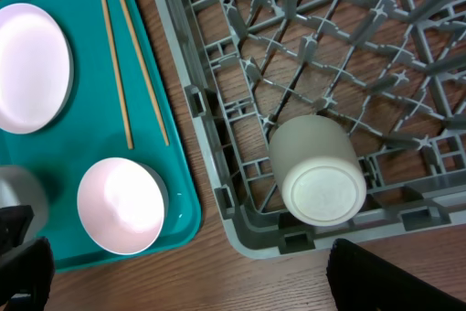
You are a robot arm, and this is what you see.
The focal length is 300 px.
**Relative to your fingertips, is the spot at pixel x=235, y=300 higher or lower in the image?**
The spot at pixel x=235, y=300 is lower in the image.

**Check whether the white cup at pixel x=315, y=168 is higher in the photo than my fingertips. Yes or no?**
Yes.

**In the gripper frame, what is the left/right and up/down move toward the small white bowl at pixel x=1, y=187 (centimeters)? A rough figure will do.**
You'd move 22 cm left and 12 cm down.

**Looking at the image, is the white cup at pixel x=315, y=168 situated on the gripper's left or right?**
For the white cup at pixel x=315, y=168, it's right.

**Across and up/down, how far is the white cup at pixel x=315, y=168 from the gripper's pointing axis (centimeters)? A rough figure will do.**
You'd move 9 cm right and 3 cm down.

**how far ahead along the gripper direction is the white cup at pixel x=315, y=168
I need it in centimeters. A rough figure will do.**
11 cm in the pointing direction.

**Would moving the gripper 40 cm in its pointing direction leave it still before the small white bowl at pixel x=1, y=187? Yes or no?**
no

